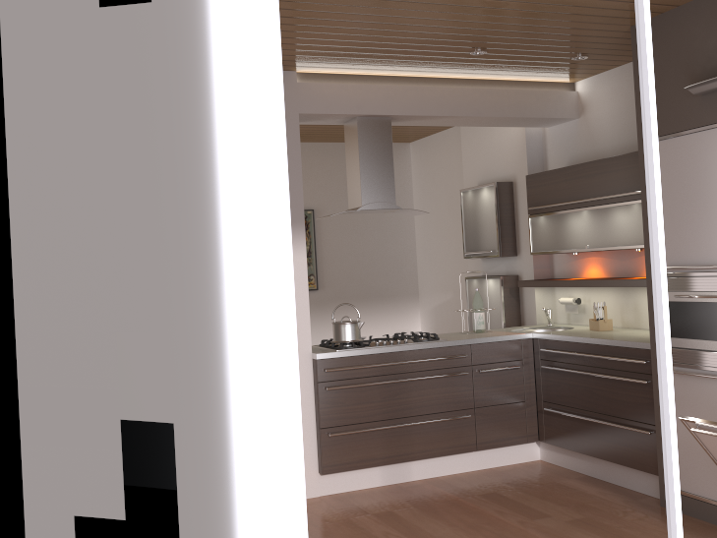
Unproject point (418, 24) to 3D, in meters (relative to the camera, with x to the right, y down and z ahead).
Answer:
(0.32, -1.30, 4.59)

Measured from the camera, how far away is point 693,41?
440 centimetres

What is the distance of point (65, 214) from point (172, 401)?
434 mm

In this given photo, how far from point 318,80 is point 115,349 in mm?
4098

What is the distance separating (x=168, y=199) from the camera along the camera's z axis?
1.82 meters

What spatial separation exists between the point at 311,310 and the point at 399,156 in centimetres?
185

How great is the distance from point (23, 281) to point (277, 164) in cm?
58

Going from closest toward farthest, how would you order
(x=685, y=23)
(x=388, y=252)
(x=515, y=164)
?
(x=685, y=23), (x=515, y=164), (x=388, y=252)

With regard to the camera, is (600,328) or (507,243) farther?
(507,243)

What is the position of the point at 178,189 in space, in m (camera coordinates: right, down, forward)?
(-0.37, -0.17, 1.83)

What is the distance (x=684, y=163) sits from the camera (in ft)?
14.9

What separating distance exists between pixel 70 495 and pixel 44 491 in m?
0.05

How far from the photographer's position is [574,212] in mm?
5934

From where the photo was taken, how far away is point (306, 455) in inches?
217

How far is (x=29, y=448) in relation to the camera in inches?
67.6

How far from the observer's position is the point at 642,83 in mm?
2358

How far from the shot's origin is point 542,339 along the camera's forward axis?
5.94 m

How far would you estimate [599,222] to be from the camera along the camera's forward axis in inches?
224

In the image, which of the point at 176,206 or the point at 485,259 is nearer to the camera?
the point at 176,206

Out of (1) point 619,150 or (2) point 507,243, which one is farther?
(2) point 507,243

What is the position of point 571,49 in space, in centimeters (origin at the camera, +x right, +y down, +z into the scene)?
(132, -136, 533)

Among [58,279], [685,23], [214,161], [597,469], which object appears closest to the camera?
[58,279]

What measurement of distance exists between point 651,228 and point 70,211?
150cm
